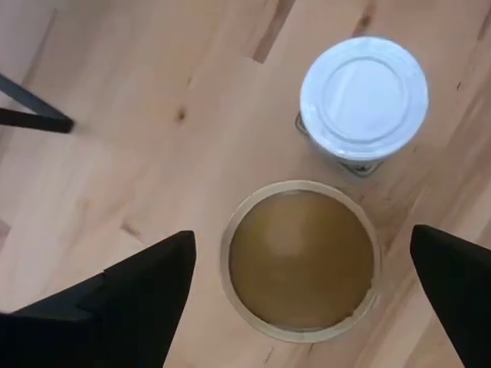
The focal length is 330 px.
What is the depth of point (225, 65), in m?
0.241
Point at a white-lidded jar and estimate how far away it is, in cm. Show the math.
Pixel: (363, 97)
Endpoints: (318, 144), (409, 53)
Span in pixels = sqrt((409 - 318)^2 + (144 - 53)^2) = 129 px
Real span ≈ 4.6 cm
Distance = focal length * real span / span in pixels = 330 * 4.6 / 129 = 11.8 cm
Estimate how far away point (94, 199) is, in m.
0.260
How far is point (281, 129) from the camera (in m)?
0.234
